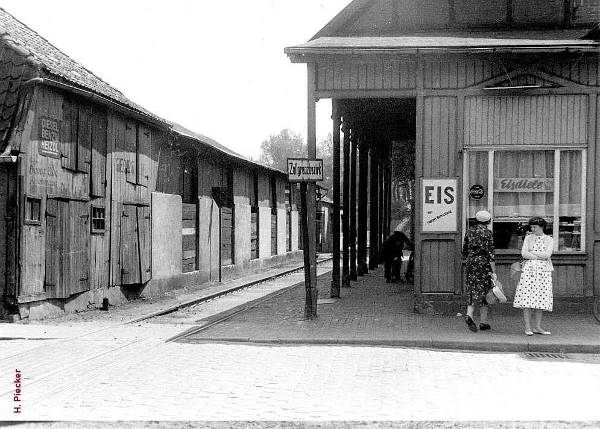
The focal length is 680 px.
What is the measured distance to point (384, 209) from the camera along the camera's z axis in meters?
30.1

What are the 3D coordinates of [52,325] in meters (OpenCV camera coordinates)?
(-3.91, 1.76, 10.71)

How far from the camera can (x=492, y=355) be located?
26.8 feet

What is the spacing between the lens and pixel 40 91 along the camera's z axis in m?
11.1

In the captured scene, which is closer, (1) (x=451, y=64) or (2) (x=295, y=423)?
(2) (x=295, y=423)

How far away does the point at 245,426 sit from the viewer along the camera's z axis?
5.20m

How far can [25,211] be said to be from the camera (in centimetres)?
1063

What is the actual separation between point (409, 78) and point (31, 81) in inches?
239

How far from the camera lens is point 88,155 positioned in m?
12.7

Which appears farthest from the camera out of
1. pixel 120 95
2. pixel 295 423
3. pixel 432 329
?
pixel 120 95

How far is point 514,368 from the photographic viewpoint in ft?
24.2

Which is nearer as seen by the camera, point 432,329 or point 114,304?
point 432,329

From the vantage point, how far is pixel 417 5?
12.7 m

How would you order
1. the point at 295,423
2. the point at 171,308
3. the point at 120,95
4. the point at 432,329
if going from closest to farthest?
the point at 295,423 → the point at 432,329 → the point at 171,308 → the point at 120,95

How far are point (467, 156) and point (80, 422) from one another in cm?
776

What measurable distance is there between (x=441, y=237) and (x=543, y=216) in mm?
1660

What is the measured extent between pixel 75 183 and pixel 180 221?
5.22 m

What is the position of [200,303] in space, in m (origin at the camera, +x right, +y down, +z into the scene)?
(-2.18, 1.96, 14.87)

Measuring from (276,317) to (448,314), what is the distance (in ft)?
9.34

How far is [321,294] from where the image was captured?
15.1 meters

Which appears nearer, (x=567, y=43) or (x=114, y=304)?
(x=567, y=43)

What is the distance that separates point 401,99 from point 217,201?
25.1 feet

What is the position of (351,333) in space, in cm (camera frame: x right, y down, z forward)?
(72, 166, 947)
